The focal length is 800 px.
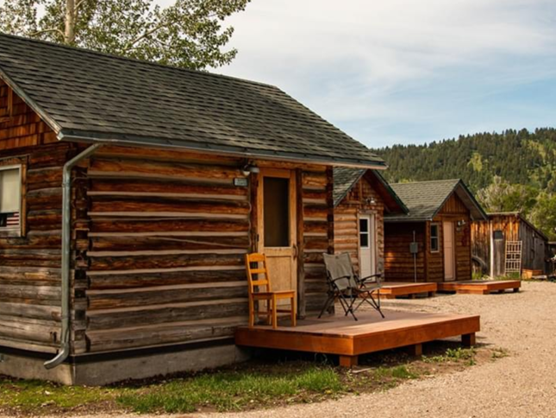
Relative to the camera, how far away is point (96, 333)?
408 inches

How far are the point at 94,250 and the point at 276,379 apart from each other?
289cm

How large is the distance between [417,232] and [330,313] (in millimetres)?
13641

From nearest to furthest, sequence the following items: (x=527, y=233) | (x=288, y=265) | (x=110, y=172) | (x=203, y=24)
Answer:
(x=110, y=172), (x=288, y=265), (x=203, y=24), (x=527, y=233)

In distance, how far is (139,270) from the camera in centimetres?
1090

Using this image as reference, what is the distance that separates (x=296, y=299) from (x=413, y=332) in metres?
2.09

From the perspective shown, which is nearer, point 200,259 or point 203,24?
point 200,259

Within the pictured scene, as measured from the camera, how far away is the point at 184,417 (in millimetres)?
8251

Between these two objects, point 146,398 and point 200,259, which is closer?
point 146,398

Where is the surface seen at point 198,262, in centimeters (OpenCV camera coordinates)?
(-116, 79, 1167)

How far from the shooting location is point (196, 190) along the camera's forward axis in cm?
1169

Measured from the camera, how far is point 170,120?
11.6m

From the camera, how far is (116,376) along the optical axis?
1049 cm

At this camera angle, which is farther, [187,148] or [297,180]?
[297,180]

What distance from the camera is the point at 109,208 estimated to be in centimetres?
1063

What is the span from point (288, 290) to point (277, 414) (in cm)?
473

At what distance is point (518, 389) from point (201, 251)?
4.78 meters

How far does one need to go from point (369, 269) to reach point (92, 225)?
1565 cm

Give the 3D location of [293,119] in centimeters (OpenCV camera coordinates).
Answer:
(28, -164, 1467)

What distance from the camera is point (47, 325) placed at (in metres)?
10.6

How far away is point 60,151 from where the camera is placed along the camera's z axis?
34.9 feet

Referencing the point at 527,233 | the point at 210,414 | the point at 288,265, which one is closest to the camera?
the point at 210,414

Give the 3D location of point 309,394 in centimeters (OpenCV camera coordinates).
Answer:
(37, 218, 941)
